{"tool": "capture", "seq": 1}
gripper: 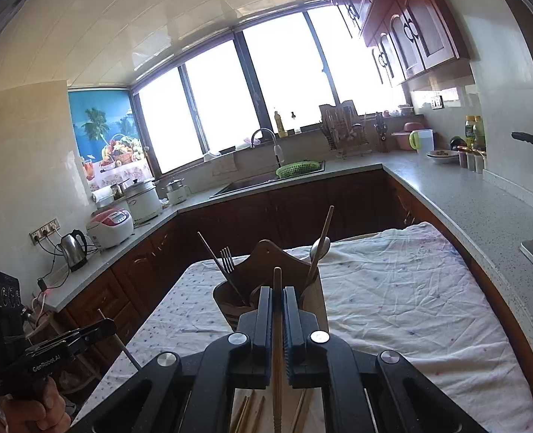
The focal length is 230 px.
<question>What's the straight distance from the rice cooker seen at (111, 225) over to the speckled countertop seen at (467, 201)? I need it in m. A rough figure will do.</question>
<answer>Between the rice cooker seen at (111, 225) and the speckled countertop seen at (467, 201), the distance is 1.6 metres.</answer>
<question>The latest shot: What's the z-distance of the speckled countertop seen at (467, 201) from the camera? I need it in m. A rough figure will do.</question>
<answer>Measured from the camera, the speckled countertop seen at (467, 201) is 0.5 metres away.</answer>
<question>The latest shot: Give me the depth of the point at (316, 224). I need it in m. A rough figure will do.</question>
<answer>The range from the camera to the point at (316, 224) is 1.4 metres.</answer>
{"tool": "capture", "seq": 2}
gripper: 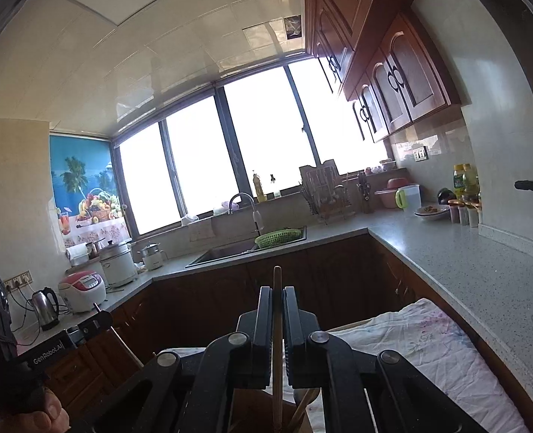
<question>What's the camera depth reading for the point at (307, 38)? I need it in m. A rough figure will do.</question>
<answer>Looking through the camera, the point at (307, 38) is about 1.4 metres away.</answer>
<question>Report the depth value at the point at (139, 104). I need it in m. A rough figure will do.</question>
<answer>The distance between the lens and the point at (139, 104) is 1.8 metres.</answer>
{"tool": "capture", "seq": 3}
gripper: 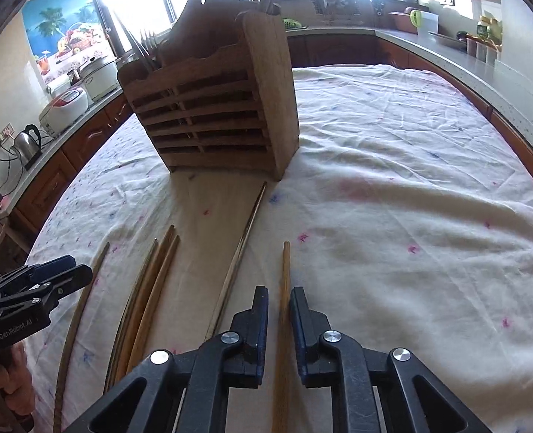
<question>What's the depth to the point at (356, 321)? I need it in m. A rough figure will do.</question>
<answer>The depth at the point at (356, 321) is 0.1 metres.</answer>
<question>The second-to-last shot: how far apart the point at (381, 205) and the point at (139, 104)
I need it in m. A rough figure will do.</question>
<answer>The distance separating the point at (381, 205) and the point at (139, 104) is roughly 2.3 metres.</answer>
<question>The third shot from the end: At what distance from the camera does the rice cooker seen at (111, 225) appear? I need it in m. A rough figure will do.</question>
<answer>Measured from the camera, the rice cooker seen at (111, 225) is 1.1 metres away.</answer>
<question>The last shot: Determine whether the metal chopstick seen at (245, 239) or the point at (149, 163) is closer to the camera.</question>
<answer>Comparing how far the metal chopstick seen at (245, 239) and the point at (149, 163) are from the camera, the nearer is the metal chopstick seen at (245, 239).</answer>
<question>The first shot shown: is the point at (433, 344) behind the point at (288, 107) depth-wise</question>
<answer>No.</answer>
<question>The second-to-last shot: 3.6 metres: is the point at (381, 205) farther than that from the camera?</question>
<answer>No.</answer>
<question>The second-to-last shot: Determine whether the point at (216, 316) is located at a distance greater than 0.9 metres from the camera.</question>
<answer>Yes.</answer>
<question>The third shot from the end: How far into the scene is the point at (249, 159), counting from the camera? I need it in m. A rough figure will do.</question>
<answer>The distance from the camera to the point at (249, 159) is 1.9 metres.</answer>
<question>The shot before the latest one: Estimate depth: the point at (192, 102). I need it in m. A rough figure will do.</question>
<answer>In camera coordinates, the point at (192, 102) has a depth of 2.0 metres.</answer>
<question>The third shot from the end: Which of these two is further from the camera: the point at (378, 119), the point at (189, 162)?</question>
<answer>Looking at the point at (378, 119) and the point at (189, 162), the one further back is the point at (189, 162).</answer>
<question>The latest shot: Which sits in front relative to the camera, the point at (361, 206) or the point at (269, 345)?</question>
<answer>For the point at (361, 206) versus the point at (269, 345), closer to the camera is the point at (269, 345).</answer>
